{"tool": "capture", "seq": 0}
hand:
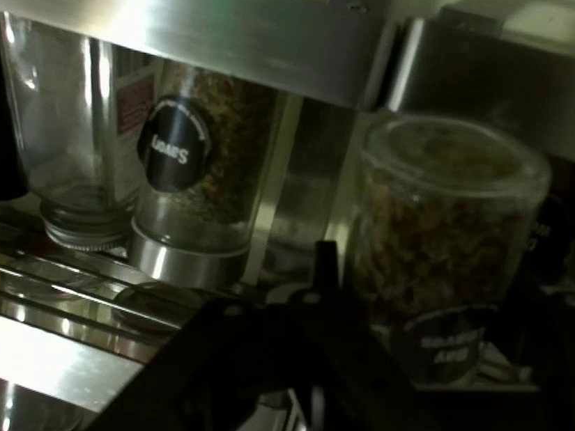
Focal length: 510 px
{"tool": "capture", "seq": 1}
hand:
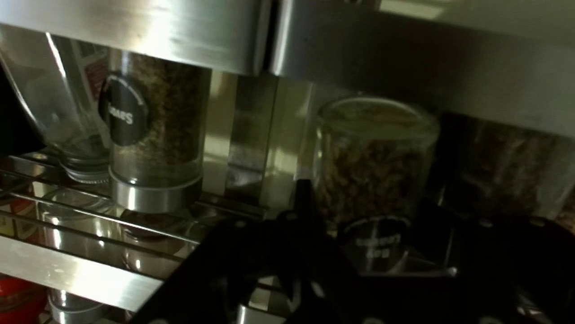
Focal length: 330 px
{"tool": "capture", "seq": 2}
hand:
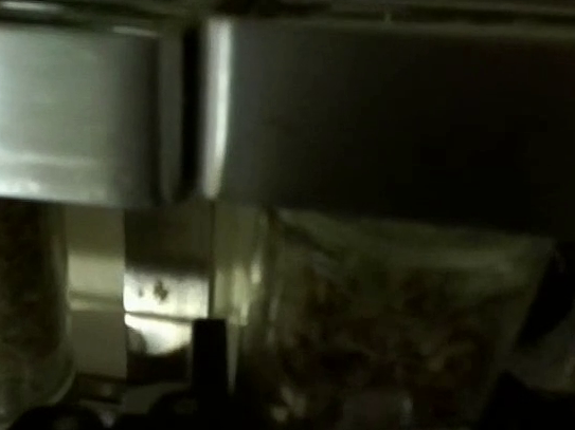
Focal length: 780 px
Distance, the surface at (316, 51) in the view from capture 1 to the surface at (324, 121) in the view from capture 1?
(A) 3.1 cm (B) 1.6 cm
A

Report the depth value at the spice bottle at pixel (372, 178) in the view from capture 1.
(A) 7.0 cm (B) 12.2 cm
B

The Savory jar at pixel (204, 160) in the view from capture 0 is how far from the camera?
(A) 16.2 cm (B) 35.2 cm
A

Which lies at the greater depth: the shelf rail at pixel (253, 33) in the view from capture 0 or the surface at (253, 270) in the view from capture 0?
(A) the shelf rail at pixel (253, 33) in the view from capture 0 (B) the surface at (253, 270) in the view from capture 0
B

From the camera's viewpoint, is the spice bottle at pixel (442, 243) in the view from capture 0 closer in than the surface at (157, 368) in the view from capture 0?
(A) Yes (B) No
B

